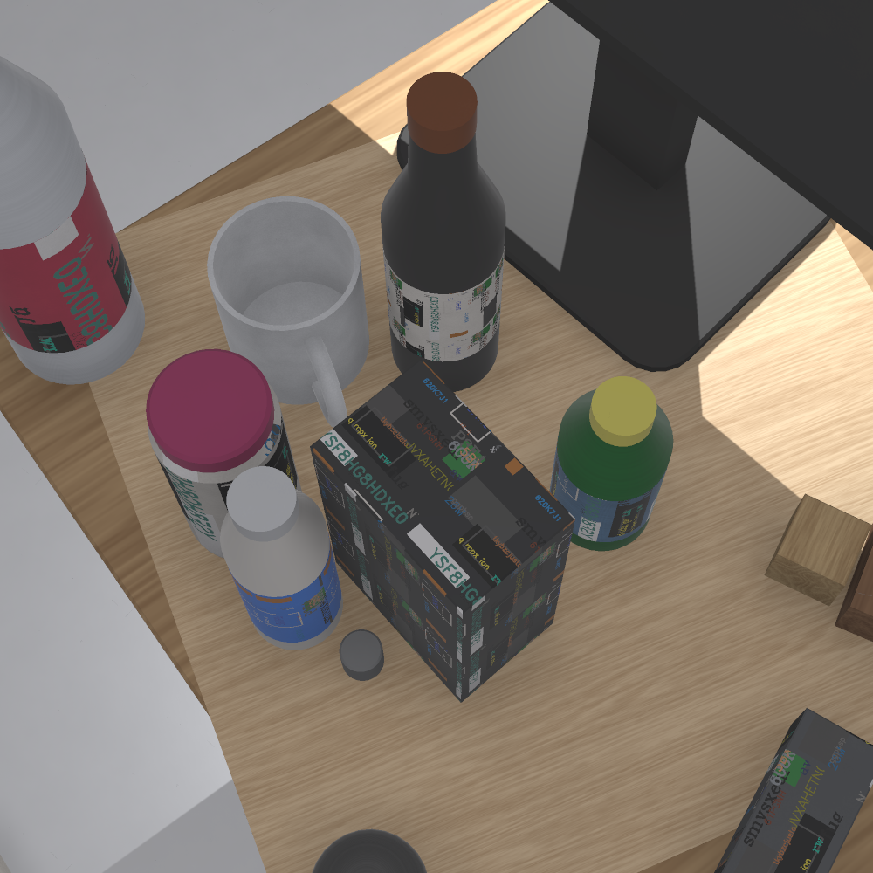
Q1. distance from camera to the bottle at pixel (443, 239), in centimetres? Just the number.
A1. 70.7

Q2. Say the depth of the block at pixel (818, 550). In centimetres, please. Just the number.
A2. 77.2

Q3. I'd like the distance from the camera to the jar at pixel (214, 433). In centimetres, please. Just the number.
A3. 68.9

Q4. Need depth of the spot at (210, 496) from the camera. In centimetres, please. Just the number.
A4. 71.7

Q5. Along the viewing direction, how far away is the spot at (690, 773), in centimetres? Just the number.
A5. 76.6

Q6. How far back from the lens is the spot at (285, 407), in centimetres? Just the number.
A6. 84.6

